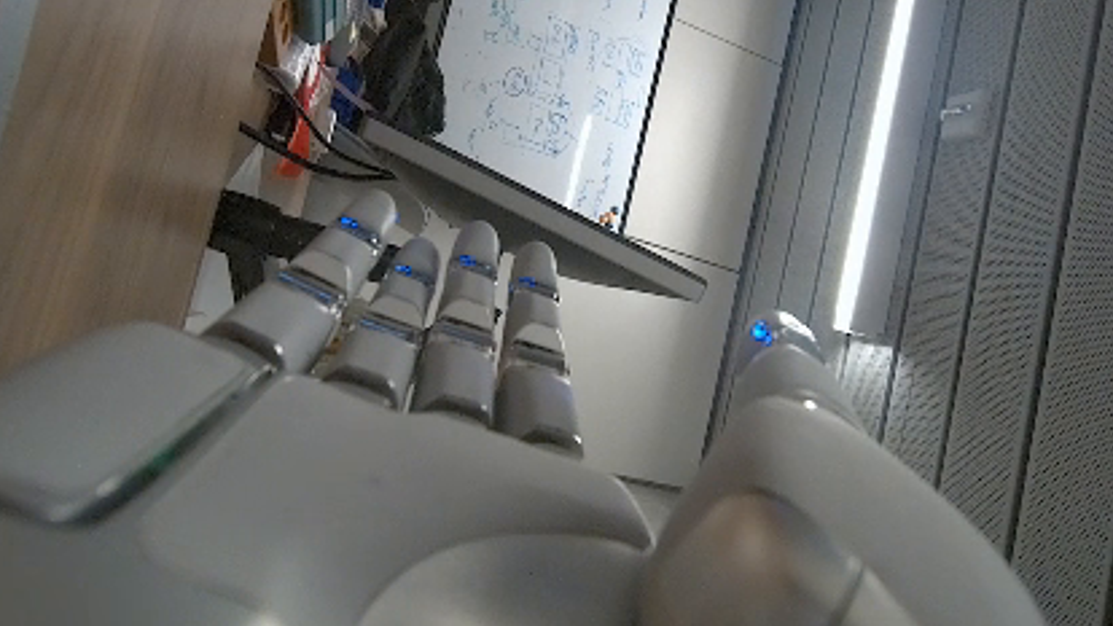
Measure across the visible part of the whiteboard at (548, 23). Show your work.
Actual size ≈ 75.8 cm
Opposite edges: (452, 1), (662, 50)
Size in the image = √((662 − 452)² + (50 − 1)²) = 216 px
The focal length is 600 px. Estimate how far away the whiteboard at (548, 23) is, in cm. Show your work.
Distance from the camera = focal length × actual size / size in the image = 600 × 75.8 / 216 = 210.6 cm
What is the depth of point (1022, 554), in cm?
130.1
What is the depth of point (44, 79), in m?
0.216
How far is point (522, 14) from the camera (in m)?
2.035
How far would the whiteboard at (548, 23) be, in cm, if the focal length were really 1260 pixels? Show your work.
Distance from the camera = focal length × actual size / size in the image = 1260 × 75.8 / 216 = 442.2 cm
